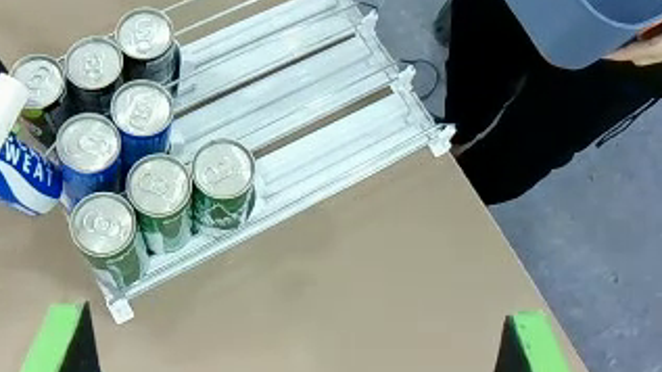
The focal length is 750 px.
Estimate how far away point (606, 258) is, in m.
1.713
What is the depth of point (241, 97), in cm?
76.9
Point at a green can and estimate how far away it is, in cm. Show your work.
Pixel: (105, 235)
Endpoints: (85, 256), (133, 226)
Apparent size = √((133 - 85)² + (256 - 226)²) = 57 px
Real size ≈ 4.4 cm
Depth = focal length · real size / apparent size = 750 · 4.4 / 57 = 57.9 cm
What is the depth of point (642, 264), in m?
1.715
